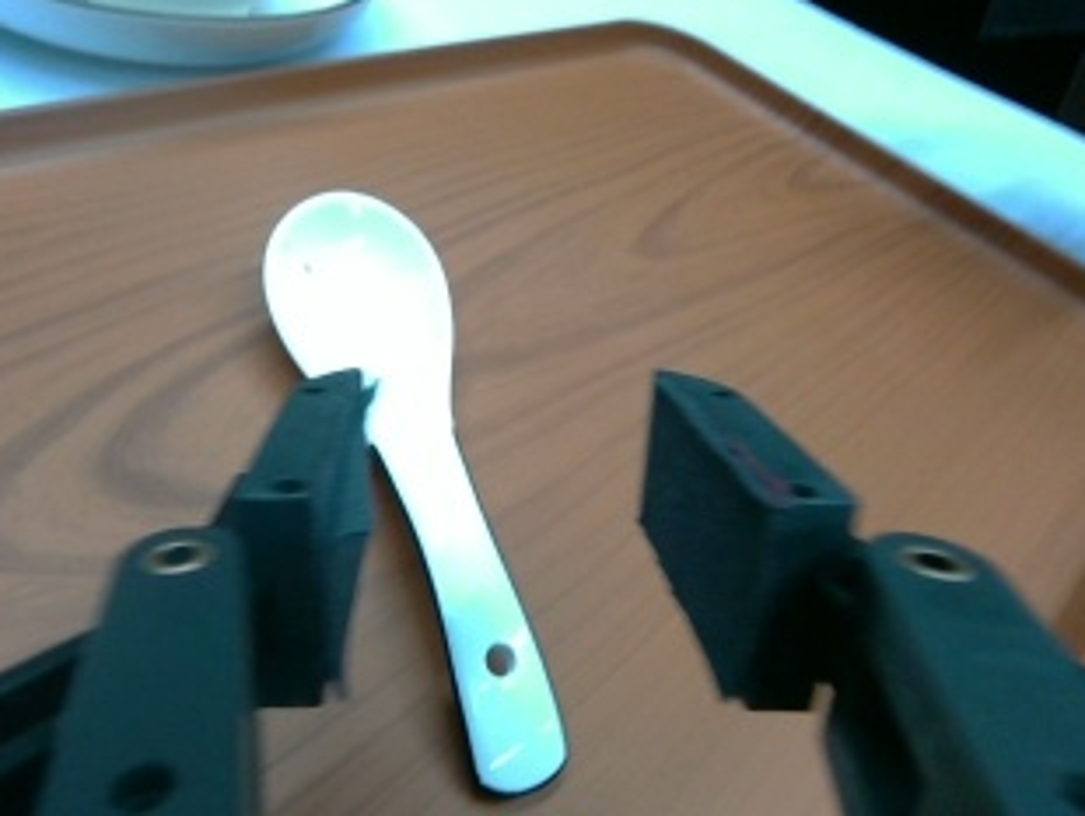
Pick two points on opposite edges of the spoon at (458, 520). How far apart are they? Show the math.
True size ≈ 13.3 cm
Edge pixels: (314, 197), (564, 756)
Size in the image = sqrt((564 - 314)^2 + (756 - 197)^2) = 612 px
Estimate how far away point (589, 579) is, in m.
0.16
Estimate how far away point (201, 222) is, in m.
0.21
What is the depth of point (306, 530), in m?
0.07
